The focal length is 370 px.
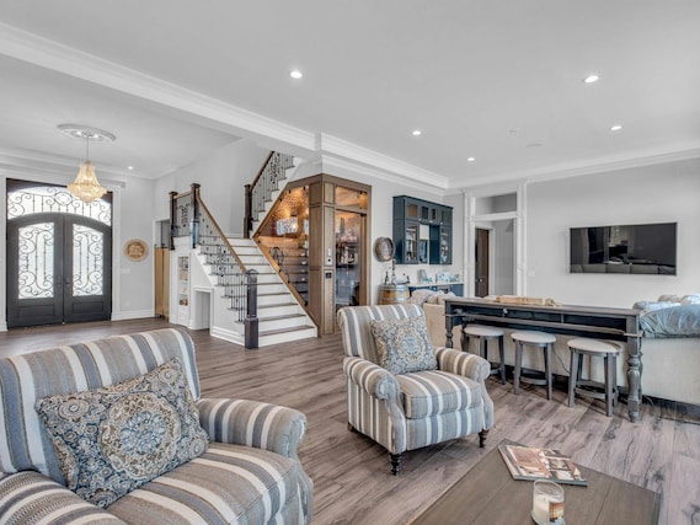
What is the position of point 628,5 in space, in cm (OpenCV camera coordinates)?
(199, -184, 257)

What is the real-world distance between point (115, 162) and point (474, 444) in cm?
859

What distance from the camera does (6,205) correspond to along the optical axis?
23.3ft

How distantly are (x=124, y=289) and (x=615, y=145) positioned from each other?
1008cm

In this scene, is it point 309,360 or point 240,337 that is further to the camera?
point 240,337

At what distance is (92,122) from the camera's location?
563 cm

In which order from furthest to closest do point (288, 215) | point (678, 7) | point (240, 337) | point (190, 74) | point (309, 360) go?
point (288, 215)
point (240, 337)
point (309, 360)
point (190, 74)
point (678, 7)

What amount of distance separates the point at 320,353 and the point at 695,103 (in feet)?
17.9

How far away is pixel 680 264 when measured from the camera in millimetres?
5493

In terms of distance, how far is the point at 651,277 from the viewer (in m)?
5.72

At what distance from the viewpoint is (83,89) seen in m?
3.55

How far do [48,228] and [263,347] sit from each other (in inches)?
221

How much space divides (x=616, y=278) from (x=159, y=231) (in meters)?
9.74

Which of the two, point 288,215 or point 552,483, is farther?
point 288,215

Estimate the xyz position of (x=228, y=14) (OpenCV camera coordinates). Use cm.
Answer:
(-91, -186, 276)

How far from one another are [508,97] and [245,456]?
14.1 ft

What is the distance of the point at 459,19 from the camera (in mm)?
2767

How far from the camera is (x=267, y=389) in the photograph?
3.73 metres

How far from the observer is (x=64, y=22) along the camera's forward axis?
2.88 meters

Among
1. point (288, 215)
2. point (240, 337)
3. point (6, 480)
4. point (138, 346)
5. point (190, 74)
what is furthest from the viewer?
point (288, 215)

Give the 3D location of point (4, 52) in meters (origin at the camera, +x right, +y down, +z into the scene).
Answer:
(-2.75, -1.67, 2.98)

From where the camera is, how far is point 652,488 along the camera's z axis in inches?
81.3
